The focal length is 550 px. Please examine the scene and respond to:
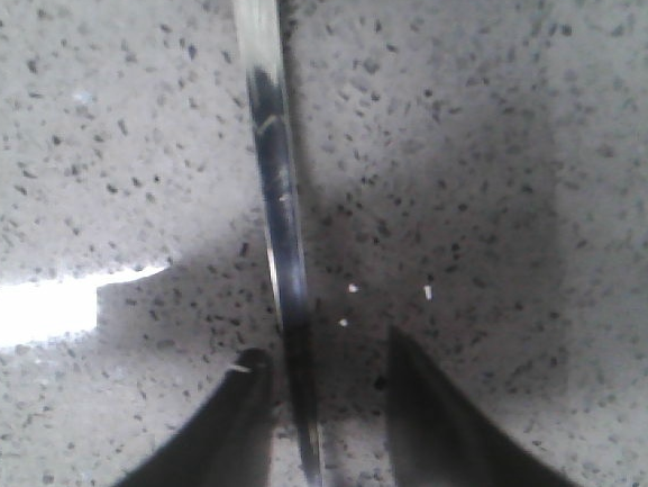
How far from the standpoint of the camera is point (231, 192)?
121 mm

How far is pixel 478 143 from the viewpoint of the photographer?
0.122m

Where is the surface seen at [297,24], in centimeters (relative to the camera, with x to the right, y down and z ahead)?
(-0.6, -4.5, 11.5)

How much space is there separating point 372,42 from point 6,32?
2.94 inches

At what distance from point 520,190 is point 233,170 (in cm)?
6.4

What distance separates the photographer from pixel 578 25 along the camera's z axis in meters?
0.117

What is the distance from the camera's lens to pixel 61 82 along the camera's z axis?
0.115 meters

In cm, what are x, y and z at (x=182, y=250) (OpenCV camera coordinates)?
(-3.2, 0.1, 12.3)

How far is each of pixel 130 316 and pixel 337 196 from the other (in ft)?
0.177

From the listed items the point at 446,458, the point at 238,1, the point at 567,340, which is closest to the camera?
the point at 446,458

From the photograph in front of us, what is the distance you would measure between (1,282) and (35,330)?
0.041ft

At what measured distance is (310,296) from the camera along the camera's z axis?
0.127 m

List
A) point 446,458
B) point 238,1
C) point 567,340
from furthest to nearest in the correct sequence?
point 567,340 > point 238,1 > point 446,458

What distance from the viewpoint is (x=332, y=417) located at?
0.133 metres

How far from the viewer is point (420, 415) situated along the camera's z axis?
0.283 feet

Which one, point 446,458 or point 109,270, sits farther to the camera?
point 109,270

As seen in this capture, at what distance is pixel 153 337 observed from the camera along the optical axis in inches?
5.01

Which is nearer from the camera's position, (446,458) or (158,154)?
(446,458)

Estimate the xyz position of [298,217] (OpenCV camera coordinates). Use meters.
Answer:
(-0.006, -0.006, 0.123)

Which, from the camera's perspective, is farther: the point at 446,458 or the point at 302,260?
the point at 302,260

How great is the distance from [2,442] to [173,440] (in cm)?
7.6

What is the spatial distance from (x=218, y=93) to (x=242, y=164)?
0.015m

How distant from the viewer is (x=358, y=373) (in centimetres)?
13.1
